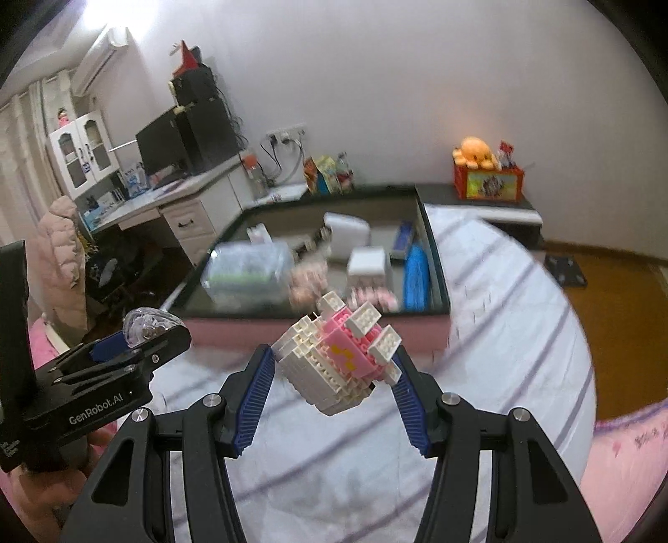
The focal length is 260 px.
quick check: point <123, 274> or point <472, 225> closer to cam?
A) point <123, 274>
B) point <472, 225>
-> B
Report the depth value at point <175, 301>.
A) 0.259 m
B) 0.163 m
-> A
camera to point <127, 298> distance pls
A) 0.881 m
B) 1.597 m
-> B
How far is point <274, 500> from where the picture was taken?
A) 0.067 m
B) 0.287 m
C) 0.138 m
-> C
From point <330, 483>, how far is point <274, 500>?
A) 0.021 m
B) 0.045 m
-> B
